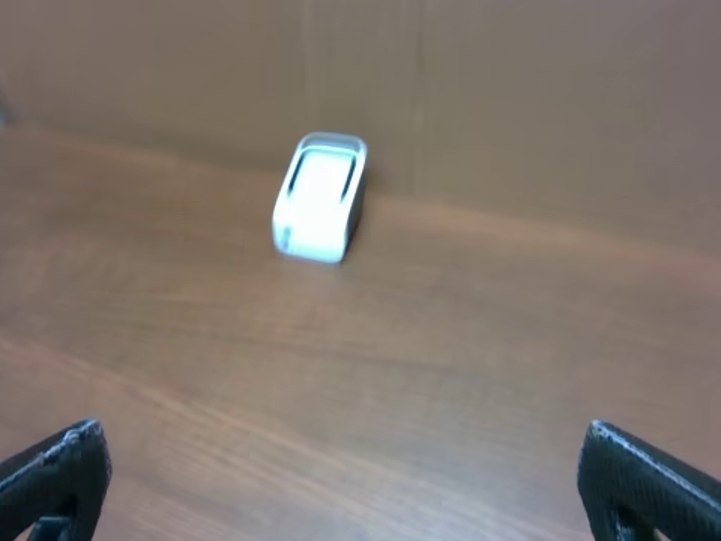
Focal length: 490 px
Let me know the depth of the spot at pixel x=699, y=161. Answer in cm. I'd say 52.7 centimeters.
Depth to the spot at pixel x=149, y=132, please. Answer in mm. It's about 790 millimeters away.
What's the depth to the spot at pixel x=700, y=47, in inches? The camera is 18.1 inches from the spot at pixel x=700, y=47.
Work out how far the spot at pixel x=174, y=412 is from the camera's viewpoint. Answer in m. The depth is 0.449 meters.
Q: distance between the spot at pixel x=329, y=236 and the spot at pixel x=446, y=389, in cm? About 21.4 centimeters apart.
